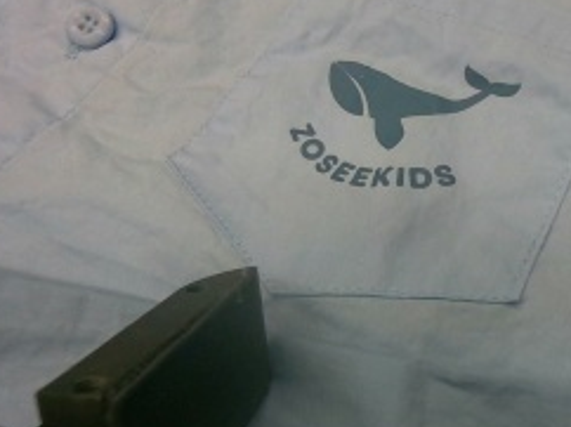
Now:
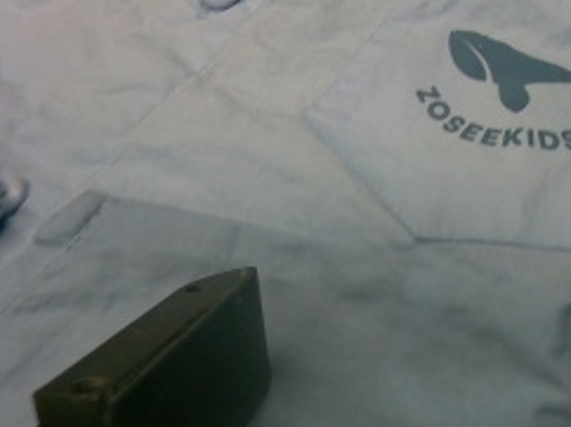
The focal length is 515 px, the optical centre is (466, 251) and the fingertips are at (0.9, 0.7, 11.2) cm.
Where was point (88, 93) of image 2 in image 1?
out of view
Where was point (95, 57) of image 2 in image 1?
out of view
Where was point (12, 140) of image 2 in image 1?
out of view
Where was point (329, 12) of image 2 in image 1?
[205, 48]
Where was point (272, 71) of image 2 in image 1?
[141, 113]
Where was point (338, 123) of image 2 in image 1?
[206, 168]
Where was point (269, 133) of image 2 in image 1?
[131, 181]
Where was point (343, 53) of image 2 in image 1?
[217, 90]
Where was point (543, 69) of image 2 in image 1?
[424, 100]
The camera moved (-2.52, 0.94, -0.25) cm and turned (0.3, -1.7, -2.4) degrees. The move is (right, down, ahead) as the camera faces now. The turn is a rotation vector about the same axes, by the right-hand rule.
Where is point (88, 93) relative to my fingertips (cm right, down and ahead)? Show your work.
Same point in image 1: out of view, so can't triangulate
Depth by eye ≈ 12.5 cm
Right of the camera = (x - centre x) · depth / focal length = (88 - 466) · 12.5 / 515 = -9.2 cm
Down from the camera = (y - centre y) · depth / focal length = (93 - 251) · 12.5 / 515 = -3.8 cm
Offset = (right, down, depth) - fingertips = (-9.2, -3.8, 12.5) - (0.9, 0.7, 11.2) = (-10.1, -4.5, 1.3) cm
Is that point where the fingertips would close? no
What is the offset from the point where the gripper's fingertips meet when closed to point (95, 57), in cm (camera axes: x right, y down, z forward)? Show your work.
Same point in image 1: out of view, so can't triangulate
Depth by eye ≈ 13.1 cm
Right of the camera = (x - centre x) · depth / focal length = (95 - 466) · 13.1 / 515 = -9.4 cm
Down from the camera = (y - centre y) · depth / focal length = (57 - 251) · 13.1 / 515 = -4.9 cm
Offset = (right, down, depth) - fingertips = (-9.4, -4.9, 13.1) - (0.9, 0.7, 11.2) = (-10.3, -5.6, 1.9) cm
Is that point where the fingertips would close? no
